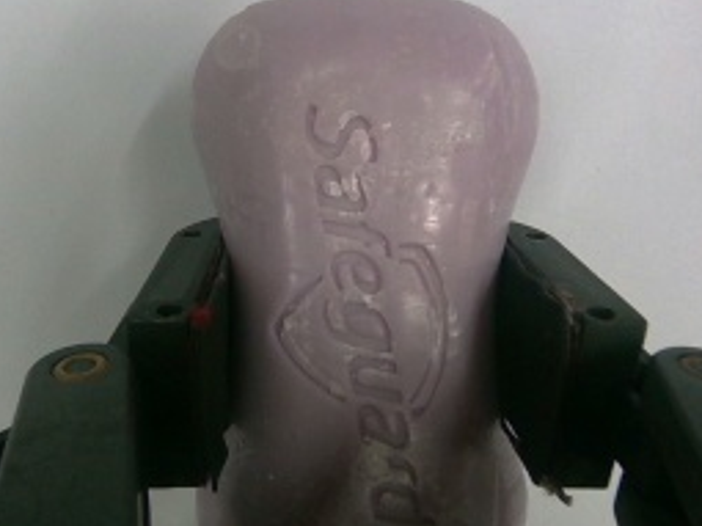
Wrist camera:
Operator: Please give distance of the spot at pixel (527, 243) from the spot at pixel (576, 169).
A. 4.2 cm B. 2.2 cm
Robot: A
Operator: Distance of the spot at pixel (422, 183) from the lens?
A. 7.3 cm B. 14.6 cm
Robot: A
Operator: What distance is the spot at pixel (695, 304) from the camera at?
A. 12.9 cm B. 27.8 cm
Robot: A
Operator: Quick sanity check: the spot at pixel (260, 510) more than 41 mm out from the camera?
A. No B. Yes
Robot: B
